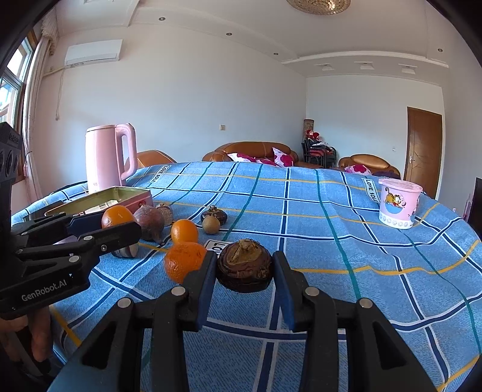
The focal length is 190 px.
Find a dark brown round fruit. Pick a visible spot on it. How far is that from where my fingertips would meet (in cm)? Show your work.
Where the fingertips would meet: at (244, 258), depth ~ 12.9 cm
Dark brown round fruit: at (245, 265), depth ~ 10.3 cm
Forward = object depth - fingertip depth = 10.3 - 12.9 = -2.6 cm
Right of the fingertips ~ 0.0 cm
Down from the fingertips ~ -0.3 cm
Straight-line distance = sqrt(forward**2 + right**2 + down**2) = sqrt((-2.6)**2 + 0.0**2 + (-0.3)**2) = 2.6 cm
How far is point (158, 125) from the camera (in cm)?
212.1
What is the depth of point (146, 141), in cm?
208.5
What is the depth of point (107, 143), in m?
0.401
